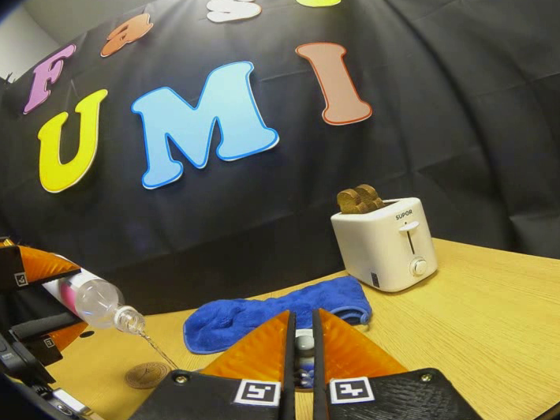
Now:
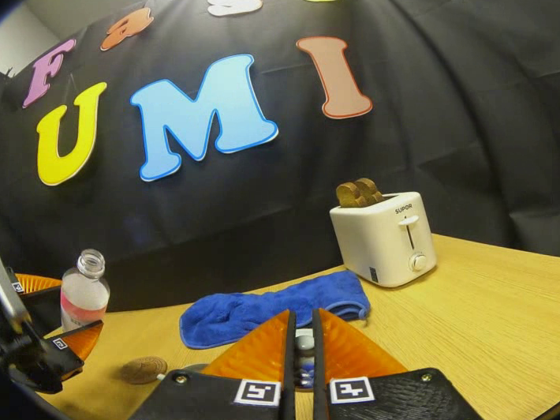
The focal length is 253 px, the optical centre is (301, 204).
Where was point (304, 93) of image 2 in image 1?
[303, 99]
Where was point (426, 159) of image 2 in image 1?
[426, 164]
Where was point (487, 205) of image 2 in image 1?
[487, 209]
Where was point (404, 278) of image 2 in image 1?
[405, 283]
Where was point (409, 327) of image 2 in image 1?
[410, 331]
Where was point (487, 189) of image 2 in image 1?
[487, 192]
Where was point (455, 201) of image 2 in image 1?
[455, 205]
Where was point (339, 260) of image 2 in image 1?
[341, 266]
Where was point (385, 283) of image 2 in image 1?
[386, 287]
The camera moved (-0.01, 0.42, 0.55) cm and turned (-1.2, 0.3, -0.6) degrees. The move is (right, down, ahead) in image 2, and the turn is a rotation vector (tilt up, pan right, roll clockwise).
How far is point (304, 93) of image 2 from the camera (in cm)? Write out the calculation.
In image 1: (303, 99)
Lens distortion: too large to triangulate
Depth by eye ≈ 59.7 cm
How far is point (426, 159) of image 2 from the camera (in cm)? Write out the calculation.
In image 1: (426, 164)
Lens distortion: too large to triangulate
Depth by eye ≈ 62.3 cm
